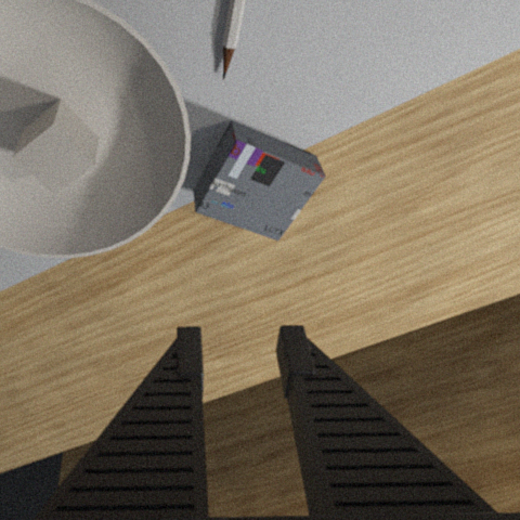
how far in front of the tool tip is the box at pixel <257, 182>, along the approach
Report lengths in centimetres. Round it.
21 cm
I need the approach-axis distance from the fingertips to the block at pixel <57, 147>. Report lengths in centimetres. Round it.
20 cm
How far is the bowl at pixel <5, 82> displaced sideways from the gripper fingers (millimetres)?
127 mm to the left
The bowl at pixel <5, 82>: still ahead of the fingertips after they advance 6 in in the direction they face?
Yep
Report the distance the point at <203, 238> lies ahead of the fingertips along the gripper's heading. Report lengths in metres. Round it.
0.24 m
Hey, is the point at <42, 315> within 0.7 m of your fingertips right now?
Yep
